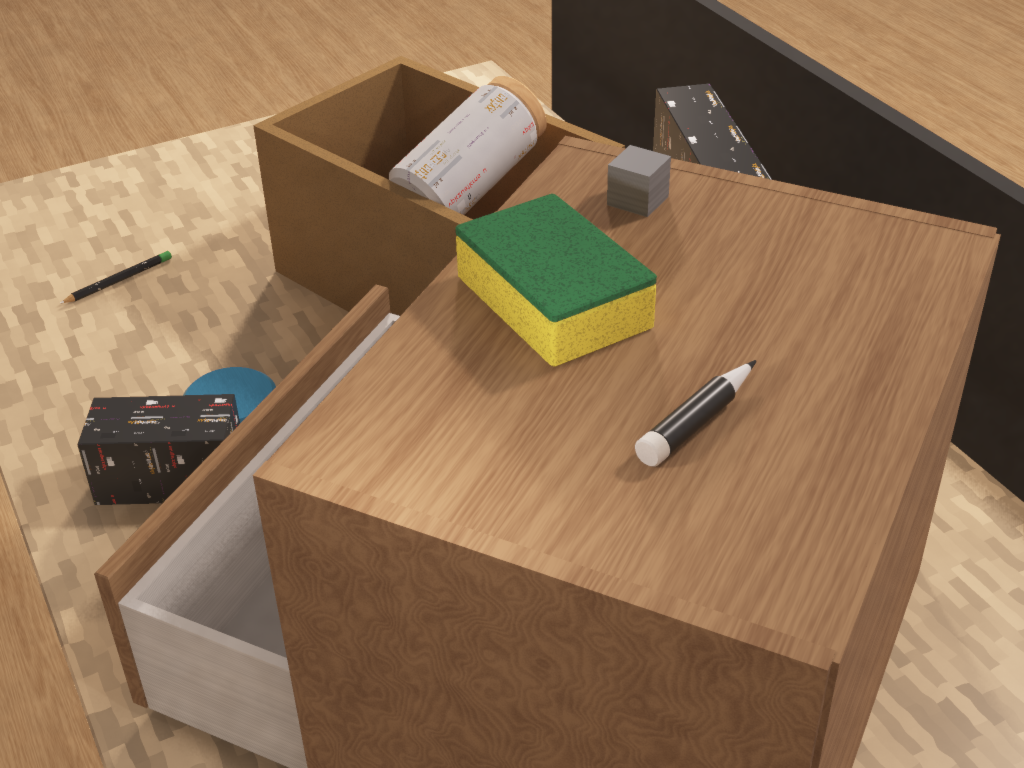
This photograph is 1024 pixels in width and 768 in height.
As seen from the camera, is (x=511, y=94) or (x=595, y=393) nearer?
(x=595, y=393)

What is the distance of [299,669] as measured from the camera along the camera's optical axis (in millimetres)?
807

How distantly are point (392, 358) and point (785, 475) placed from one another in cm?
23.6

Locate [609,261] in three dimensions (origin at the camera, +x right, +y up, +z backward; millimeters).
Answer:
(57, 72, -797)

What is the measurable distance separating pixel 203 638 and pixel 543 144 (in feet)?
2.12

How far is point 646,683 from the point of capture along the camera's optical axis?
669mm

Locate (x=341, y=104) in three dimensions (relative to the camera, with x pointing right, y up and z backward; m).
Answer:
(-0.173, 0.283, -1.380)

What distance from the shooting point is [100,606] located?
3.491 feet

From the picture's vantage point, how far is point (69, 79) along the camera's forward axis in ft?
12.33

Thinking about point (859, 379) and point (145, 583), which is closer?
point (859, 379)

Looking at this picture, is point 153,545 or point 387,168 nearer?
point 153,545

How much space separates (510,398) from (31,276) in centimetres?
84.4

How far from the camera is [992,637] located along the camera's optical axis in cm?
102.3

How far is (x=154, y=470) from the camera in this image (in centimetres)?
112.9

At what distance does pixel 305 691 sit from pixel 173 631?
12.3 centimetres

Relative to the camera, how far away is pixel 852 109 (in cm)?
132.8

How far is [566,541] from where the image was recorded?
0.67m
